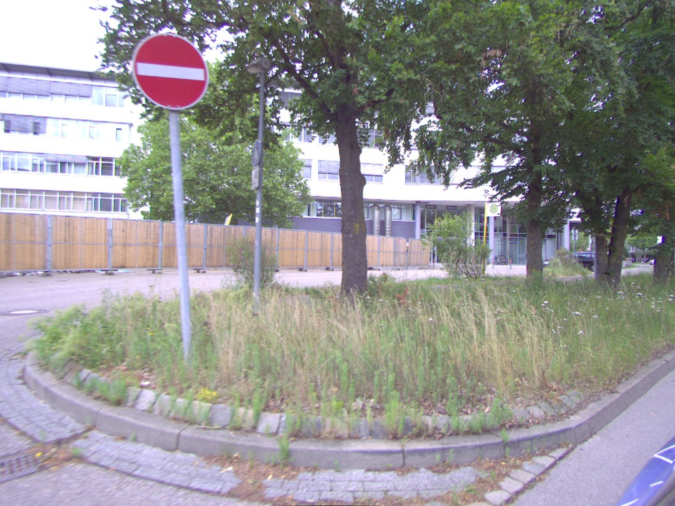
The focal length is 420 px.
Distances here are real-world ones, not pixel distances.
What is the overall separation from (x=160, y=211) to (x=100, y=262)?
14.0 m

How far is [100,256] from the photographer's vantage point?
16218mm

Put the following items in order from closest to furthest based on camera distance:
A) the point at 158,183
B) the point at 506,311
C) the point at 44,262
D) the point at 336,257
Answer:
the point at 506,311
the point at 44,262
the point at 336,257
the point at 158,183

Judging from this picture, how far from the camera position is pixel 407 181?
43460 mm

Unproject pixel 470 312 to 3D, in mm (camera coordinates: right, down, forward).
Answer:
(2170, 933, 6885)

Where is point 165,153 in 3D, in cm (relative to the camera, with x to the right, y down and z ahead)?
(-1121, -622, 2707)

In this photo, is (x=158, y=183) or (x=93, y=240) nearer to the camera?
(x=93, y=240)

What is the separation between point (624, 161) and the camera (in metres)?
9.58

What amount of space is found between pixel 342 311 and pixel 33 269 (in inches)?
527

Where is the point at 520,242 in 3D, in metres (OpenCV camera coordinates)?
(21.11, -1.16, 48.55)

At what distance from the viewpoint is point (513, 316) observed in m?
6.59

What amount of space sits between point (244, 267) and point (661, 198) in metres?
9.86

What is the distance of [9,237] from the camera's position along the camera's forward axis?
1424cm

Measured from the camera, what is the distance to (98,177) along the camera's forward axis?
136 feet

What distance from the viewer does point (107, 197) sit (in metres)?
41.8

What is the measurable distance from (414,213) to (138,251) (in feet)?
109

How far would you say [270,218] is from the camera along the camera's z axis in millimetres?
30344

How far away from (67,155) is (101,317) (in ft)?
147

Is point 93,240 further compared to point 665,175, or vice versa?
point 93,240

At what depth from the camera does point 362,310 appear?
701 centimetres

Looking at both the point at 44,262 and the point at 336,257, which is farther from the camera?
the point at 336,257

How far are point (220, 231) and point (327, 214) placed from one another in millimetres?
30698

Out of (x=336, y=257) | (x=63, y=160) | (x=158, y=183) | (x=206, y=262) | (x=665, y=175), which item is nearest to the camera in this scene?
(x=665, y=175)
